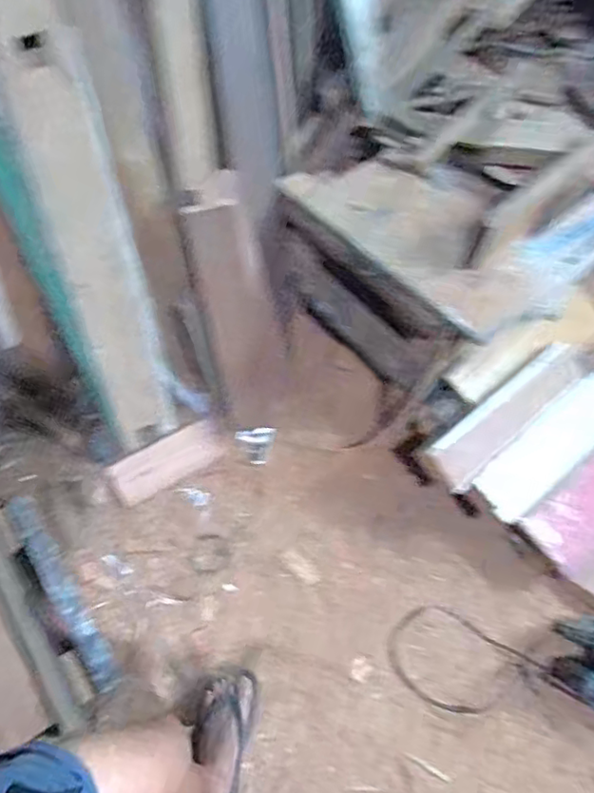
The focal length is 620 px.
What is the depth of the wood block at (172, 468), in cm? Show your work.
Edges: (112, 492), (219, 436)
Actual span ≈ 30.2 cm
Span in the image = sqrt((219 - 112)^2 + (492 - 436)^2) = 121 px
Distance from the camera = focal length * actual span / span in the image = 620 * 30.2 / 121 = 154.7 cm
